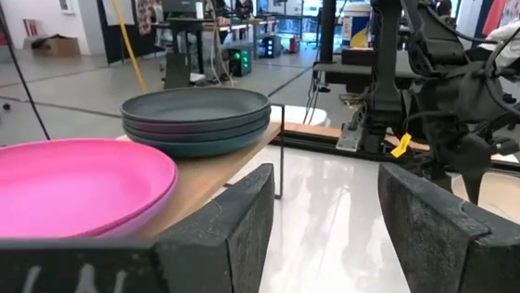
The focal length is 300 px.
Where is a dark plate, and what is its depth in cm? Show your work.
Location: (202, 126)
Edges: (127, 126), (261, 118)
Apparent span = √((261 − 127)² + (126 − 118)²) = 134 px
Actual span ≈ 15.6 cm
Depth = focal length × actual span / apparent span = 300 × 15.6 / 134 = 34.9 cm
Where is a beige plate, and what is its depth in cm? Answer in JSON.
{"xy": [517, 199], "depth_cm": 55.1}
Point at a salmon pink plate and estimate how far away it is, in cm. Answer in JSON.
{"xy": [81, 184], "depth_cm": 30.5}
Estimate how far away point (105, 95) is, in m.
3.511
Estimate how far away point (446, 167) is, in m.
0.462
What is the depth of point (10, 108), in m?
3.126
